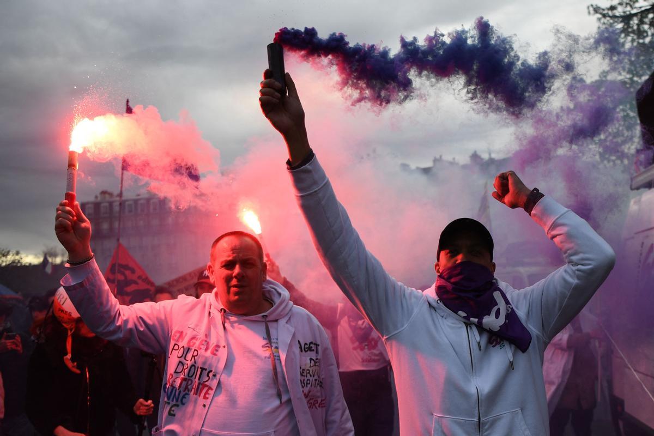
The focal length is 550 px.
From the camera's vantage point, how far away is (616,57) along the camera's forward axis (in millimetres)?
6641

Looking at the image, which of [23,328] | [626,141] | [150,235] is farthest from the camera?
[150,235]

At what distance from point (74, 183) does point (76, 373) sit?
1.84 meters

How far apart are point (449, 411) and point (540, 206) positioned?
96 centimetres

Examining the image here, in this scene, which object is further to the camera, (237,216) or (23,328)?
(23,328)

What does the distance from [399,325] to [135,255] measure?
18414 millimetres

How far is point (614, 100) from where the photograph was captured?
265 inches

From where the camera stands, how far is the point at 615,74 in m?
6.69

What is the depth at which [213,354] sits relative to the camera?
291cm

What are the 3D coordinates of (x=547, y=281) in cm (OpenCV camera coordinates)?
(97, 28, 244)

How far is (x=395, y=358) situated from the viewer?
2307mm

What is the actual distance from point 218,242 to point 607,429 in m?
7.00

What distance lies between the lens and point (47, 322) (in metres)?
3.99

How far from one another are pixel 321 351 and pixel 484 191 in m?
6.29

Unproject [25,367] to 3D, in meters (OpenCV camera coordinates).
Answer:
(-3.36, 1.67, 6.17)

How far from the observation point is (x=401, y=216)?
31.2 ft

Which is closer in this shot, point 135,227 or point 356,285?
point 356,285

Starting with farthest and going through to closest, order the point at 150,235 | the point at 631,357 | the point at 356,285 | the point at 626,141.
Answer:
the point at 150,235, the point at 626,141, the point at 631,357, the point at 356,285

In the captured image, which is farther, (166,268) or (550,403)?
(166,268)

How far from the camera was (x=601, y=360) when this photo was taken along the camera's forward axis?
742cm

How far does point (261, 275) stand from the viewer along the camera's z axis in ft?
10.7

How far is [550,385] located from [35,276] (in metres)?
15.6

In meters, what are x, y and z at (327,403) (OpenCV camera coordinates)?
(0.00, 1.08, 3.22)
